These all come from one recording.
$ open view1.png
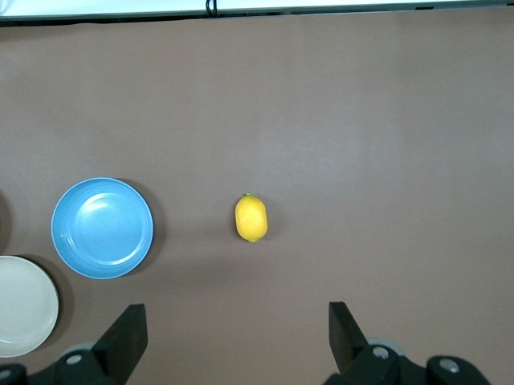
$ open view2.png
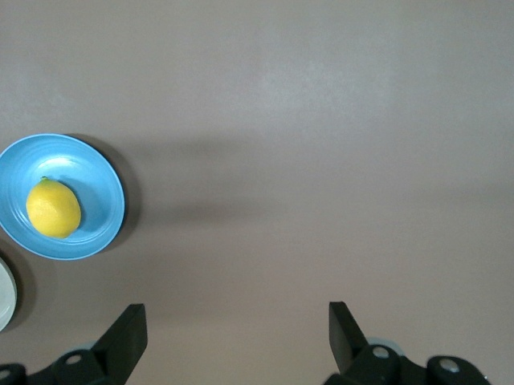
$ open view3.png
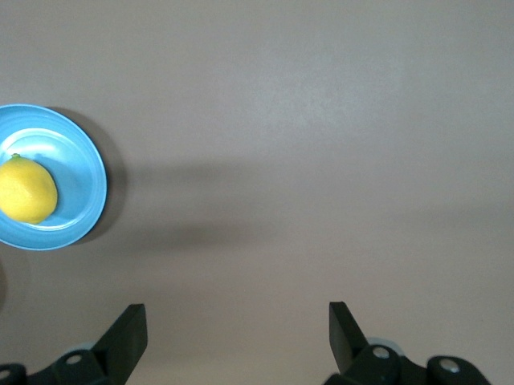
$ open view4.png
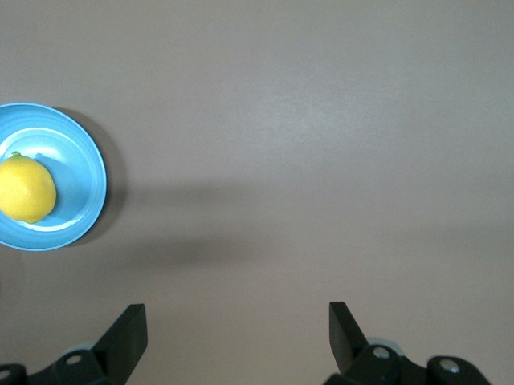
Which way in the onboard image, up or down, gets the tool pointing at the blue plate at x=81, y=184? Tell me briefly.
Shift up, then it points at the blue plate at x=81, y=184.
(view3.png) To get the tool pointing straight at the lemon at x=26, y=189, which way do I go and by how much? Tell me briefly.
Approximately 10.7 in left and 1.6 in up.
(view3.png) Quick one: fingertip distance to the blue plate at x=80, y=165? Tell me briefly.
14.4 in.
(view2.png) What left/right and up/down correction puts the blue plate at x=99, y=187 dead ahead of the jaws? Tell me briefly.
Correction is 9.2 in left and 1.3 in up.
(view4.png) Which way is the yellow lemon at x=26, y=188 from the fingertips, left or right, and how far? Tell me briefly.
Probably 10.7 in left.
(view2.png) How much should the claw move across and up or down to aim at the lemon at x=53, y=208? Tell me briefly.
That's 10.8 in left and 0.3 in up.
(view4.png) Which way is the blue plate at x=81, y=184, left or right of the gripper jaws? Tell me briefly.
Left.
